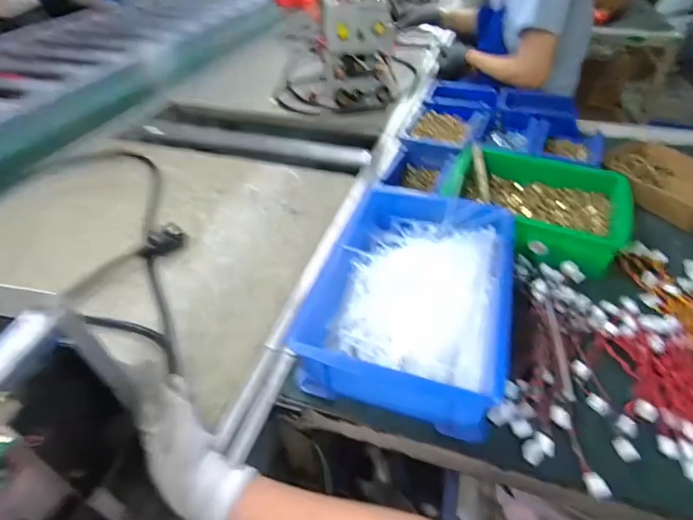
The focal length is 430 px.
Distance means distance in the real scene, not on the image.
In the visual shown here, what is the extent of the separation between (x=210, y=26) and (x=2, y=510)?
208.5 cm

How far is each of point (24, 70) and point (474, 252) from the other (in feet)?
5.905

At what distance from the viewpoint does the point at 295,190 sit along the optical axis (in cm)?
76.0

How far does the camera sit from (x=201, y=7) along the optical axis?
2.024m

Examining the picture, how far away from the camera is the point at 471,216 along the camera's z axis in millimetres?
580

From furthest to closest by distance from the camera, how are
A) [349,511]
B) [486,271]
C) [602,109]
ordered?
[602,109]
[486,271]
[349,511]

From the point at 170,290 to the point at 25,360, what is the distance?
0.353m

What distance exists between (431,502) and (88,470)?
0.530 m

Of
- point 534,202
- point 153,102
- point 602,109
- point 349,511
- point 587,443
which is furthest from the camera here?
point 602,109

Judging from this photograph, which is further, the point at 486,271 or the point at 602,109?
the point at 602,109

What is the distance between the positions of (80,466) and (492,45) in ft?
4.069

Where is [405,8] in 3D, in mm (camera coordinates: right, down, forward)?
(182, -772, 1244)

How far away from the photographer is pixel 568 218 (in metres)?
0.635

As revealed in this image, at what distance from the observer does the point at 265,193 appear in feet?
2.478

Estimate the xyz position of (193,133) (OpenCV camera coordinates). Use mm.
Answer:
(-373, -310, 1024)

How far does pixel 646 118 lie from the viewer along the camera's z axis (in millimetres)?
1699

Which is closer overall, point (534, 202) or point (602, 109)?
point (534, 202)

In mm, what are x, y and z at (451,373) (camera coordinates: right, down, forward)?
(112, 119, 463)

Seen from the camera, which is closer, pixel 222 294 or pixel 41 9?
pixel 222 294

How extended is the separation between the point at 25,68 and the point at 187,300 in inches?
61.18

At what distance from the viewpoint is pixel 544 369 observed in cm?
47.0

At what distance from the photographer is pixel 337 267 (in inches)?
21.37

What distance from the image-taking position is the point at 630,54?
67.58 inches
